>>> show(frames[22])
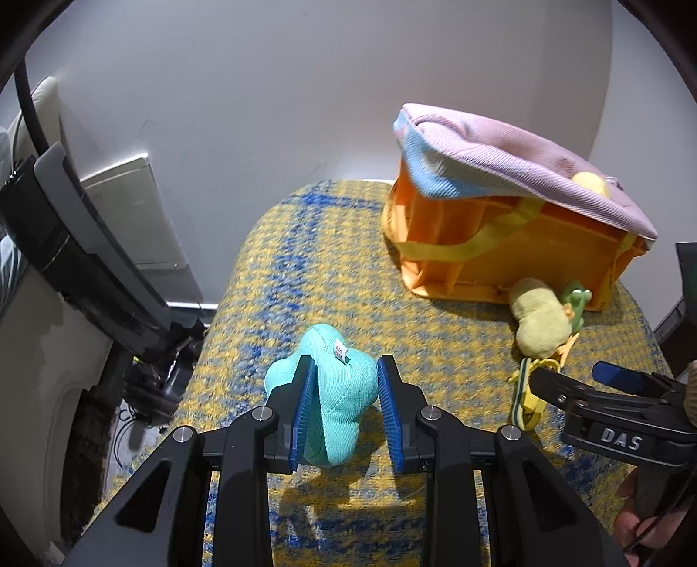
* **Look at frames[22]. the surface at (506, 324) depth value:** 22.5 cm
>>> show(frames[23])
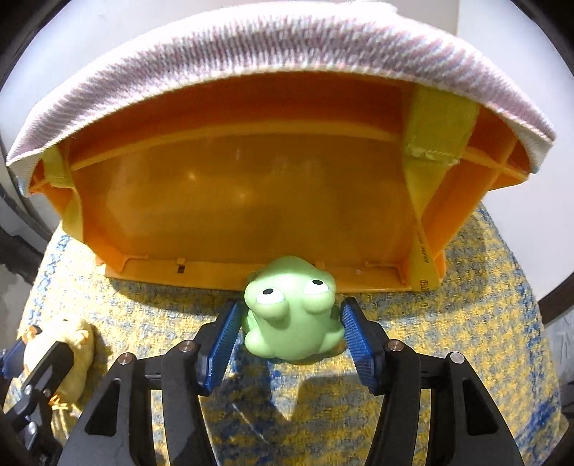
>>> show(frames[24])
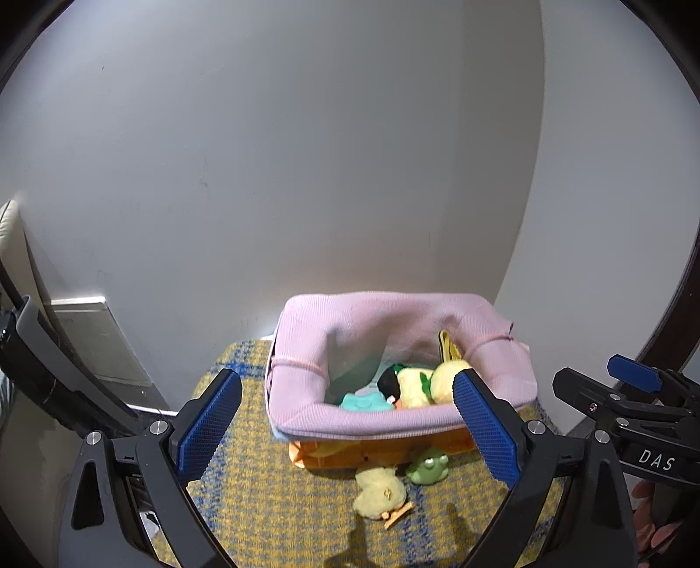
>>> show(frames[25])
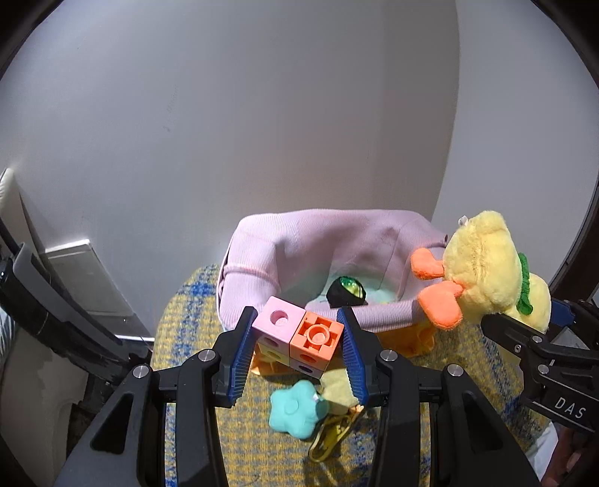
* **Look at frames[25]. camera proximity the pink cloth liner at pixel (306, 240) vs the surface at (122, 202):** The pink cloth liner at pixel (306, 240)
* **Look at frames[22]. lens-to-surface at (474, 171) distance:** 14.0 cm
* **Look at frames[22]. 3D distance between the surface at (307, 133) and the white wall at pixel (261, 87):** 11.4 cm
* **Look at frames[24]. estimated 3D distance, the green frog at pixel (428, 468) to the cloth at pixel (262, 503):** 20.8 cm
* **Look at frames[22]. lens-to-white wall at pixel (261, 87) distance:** 31.6 cm
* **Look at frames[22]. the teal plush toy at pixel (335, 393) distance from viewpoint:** 11.0 cm
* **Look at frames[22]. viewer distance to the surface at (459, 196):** 15.8 cm
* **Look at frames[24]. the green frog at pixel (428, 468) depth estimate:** 26.3 cm
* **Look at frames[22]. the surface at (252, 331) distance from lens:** 20.4 cm
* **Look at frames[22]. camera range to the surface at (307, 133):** 37.9 cm
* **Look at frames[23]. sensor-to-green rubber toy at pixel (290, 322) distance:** 8.7 cm
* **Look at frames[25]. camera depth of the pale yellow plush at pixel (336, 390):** 23.5 cm
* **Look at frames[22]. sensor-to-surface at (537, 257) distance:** 20.2 cm
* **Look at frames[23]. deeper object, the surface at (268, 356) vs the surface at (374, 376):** The surface at (268, 356)
